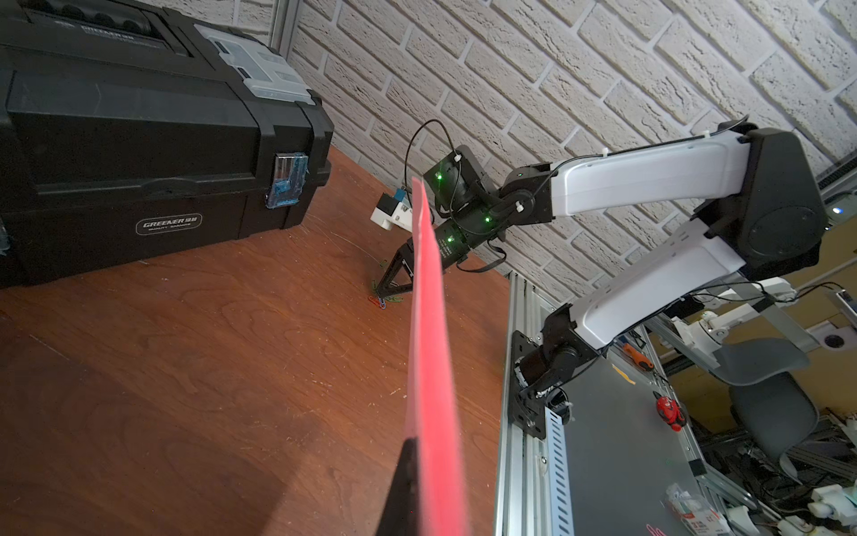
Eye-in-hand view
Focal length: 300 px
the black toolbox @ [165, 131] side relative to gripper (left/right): left
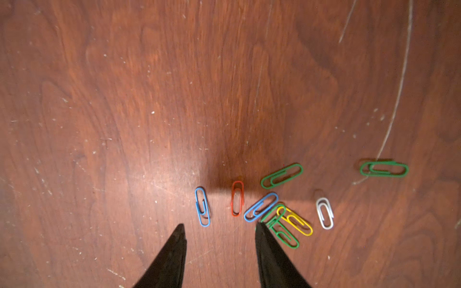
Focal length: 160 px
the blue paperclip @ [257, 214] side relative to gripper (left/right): right
